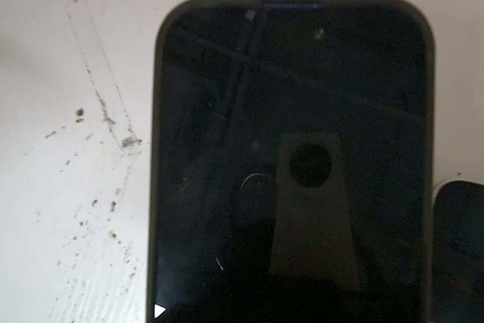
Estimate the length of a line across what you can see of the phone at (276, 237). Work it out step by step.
Real span ≈ 7.4 cm
Edge pixels: (150, 235), (429, 241)
Span in pixels = sqrt((429 - 150)^2 + (241 - 235)^2) = 279 px
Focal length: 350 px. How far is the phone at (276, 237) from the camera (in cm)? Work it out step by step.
Depth = focal length * real span / span in pixels = 350 * 7.4 / 279 = 9.3 cm
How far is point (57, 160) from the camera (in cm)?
18.7
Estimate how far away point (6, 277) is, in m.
0.184
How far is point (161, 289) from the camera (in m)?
0.094
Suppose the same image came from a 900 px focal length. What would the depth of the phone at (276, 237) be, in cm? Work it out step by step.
Depth = focal length * real span / span in pixels = 900 * 7.4 / 279 = 23.9 cm
